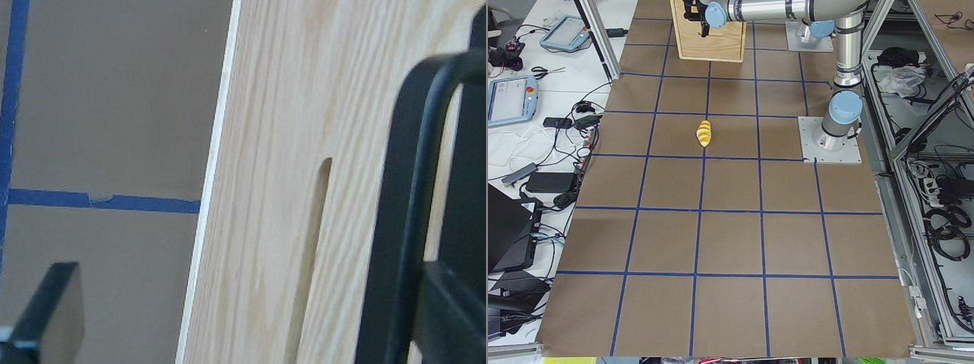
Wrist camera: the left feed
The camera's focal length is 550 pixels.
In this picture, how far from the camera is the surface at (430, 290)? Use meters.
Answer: 0.137 meters.
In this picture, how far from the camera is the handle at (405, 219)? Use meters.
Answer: 0.141 meters.
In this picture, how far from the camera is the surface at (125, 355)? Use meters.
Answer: 0.380 meters.
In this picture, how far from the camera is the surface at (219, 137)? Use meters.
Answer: 0.359 meters.
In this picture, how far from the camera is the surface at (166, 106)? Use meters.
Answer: 0.360 meters.
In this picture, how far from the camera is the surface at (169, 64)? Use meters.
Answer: 0.355 meters.
